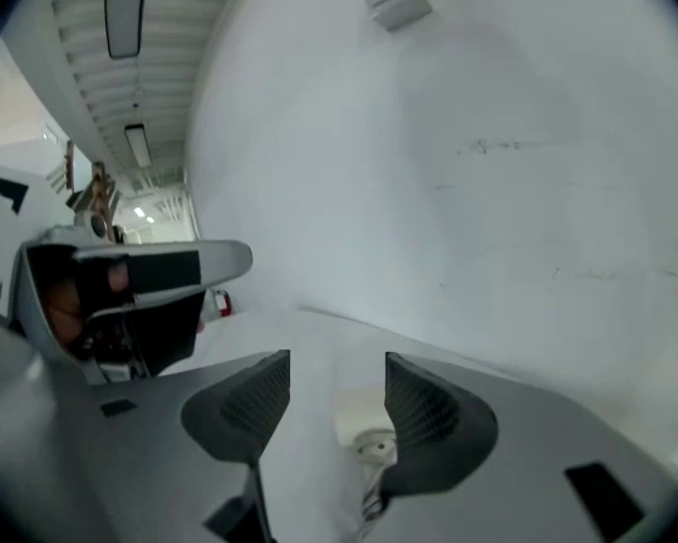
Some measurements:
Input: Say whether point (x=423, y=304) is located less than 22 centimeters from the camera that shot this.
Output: No.
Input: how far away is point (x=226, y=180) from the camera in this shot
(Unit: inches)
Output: I'd say 33.1 inches.
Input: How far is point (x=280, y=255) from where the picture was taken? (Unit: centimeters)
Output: Estimated at 62.4 centimeters.
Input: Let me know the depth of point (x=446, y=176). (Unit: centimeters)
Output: It's about 21.0 centimeters away.
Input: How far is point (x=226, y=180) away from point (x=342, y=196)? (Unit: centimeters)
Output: Best guess: 83.6 centimeters.
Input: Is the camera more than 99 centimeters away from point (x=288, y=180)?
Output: No.
